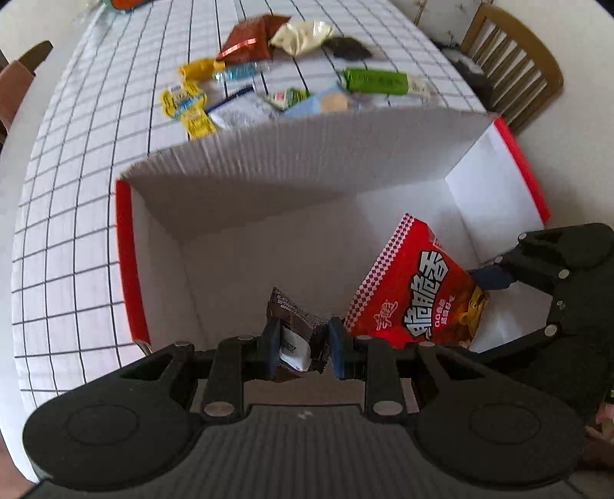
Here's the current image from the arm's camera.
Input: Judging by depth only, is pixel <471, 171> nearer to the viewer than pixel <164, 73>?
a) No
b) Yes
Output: b
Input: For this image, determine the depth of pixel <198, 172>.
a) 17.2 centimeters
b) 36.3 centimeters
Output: a
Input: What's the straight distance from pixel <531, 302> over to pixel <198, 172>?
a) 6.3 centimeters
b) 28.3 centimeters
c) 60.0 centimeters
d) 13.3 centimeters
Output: b
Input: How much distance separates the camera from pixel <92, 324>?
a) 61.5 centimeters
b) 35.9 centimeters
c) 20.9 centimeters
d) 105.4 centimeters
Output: c
